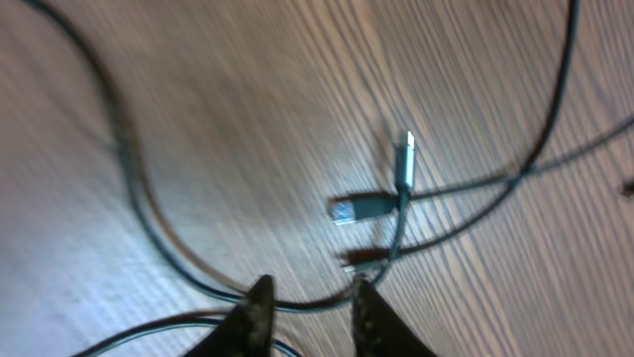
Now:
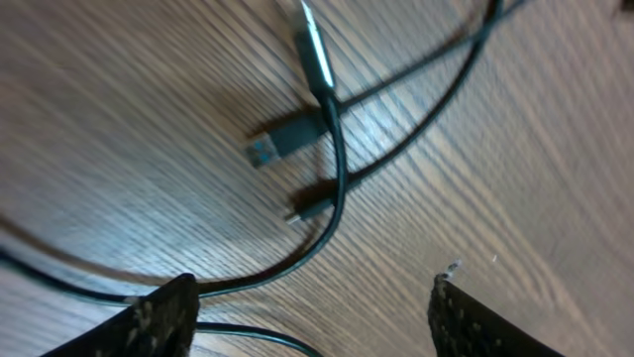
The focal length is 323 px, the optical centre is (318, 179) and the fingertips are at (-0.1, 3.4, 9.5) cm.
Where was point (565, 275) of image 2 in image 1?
out of view
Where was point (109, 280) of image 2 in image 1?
[197, 269]
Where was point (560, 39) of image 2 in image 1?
[574, 199]
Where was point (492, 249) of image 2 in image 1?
[489, 349]
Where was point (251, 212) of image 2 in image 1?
[316, 253]
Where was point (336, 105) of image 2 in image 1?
[407, 197]
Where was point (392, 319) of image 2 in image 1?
out of view
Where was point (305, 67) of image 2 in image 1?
[397, 168]
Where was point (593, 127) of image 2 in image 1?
[591, 273]
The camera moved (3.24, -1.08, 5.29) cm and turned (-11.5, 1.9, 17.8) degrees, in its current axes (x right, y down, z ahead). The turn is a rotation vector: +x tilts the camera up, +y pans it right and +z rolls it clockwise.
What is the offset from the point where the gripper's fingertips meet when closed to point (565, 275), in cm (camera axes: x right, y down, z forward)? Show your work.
Same point in image 1: out of view, so can't triangulate
Estimated depth ≈ 21.8 cm
Right of the camera ≈ 16.9 cm
Down from the camera ≈ 6.6 cm
From the fingertips = (right, down, depth) − fingertips = (16.9, 6.6, 21.8) − (-0.1, 3.4, 9.5) = (17.0, 3.2, 12.3) cm
If I closed now, would that point be between the fingertips? no
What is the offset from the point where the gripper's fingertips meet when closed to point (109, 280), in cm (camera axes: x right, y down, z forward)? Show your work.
Same point in image 1: (197, 269)
Lens distortion: small
With the camera's turn undone = (197, 269) rotated by (11.5, -1.9, -17.8) degrees = (213, 236)
Disparity in x = 213 − 109 = 104 px
Pixels from centre = 213 − 318 = -105 px
Depth = (focal length × move right − pixels from centre × move ahead) / disparity = (323 × 3.24 − (-105) × 5.29) / 104 = (1046.52 − (-555.45)) / 104 = 1601.97 / 104 = 15.4 cm
Right of the camera ≈ -10.1 cm
Down from the camera ≈ 4.9 cm
From the fingertips = (right, down, depth) − fingertips = (-10.1, 4.9, 15.4) − (-0.1, 3.4, 9.5) = (-10.0, 1.5, 5.9) cm
If I closed now, would that point be between the fingertips? no
